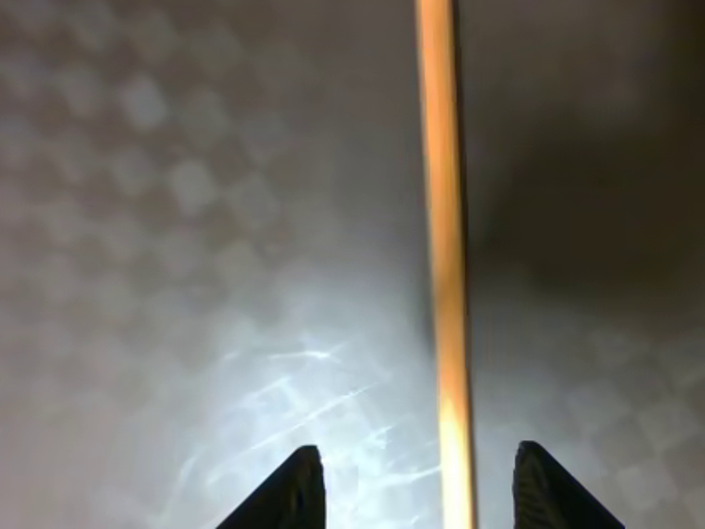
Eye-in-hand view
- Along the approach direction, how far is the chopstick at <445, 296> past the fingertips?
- 0.051 m.
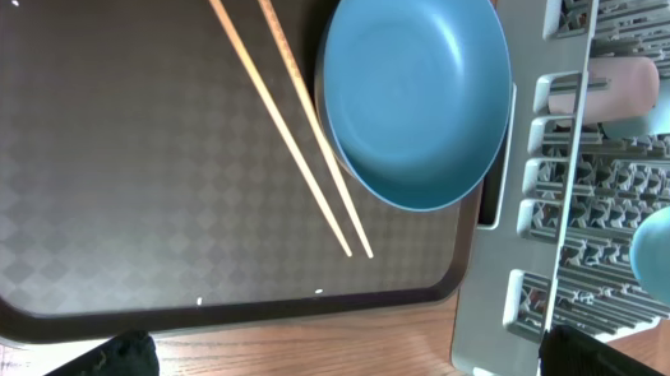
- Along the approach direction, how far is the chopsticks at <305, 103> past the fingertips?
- 0.257 m.
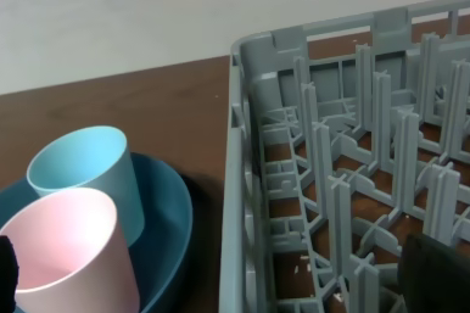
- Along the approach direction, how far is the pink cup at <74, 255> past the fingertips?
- 0.127 m.
